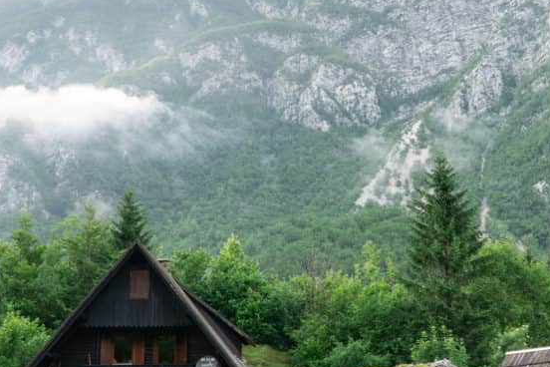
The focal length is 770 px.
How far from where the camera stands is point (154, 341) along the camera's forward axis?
37622 mm

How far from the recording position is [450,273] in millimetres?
53320

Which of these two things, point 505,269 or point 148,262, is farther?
point 505,269

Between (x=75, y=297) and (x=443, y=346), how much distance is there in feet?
95.3

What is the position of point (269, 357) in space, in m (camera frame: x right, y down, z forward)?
(-0.38, 13.37, 59.13)

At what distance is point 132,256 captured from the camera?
124ft

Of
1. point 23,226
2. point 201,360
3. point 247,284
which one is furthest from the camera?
point 23,226

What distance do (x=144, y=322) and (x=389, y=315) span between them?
2140cm

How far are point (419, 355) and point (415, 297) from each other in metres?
6.68

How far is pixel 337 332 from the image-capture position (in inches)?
2127

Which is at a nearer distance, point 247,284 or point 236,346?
point 236,346

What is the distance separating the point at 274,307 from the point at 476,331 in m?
18.0

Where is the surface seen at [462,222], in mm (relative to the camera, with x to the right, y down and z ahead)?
(13405, 2819, 53951)

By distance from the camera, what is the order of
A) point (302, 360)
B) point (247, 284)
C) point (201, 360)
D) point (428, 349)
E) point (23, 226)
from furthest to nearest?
point (23, 226) → point (247, 284) → point (302, 360) → point (428, 349) → point (201, 360)

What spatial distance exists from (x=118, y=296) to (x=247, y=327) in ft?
83.6

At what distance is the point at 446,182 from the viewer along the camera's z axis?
54266 mm

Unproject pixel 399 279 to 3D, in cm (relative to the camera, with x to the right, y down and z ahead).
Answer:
(936, 726, 5730)

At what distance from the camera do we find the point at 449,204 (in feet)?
177

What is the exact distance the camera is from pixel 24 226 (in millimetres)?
79510

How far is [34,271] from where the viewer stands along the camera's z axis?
2496 inches

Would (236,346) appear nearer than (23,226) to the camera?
Yes

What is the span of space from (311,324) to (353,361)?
7.09 meters

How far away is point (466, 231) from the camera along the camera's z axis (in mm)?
53681
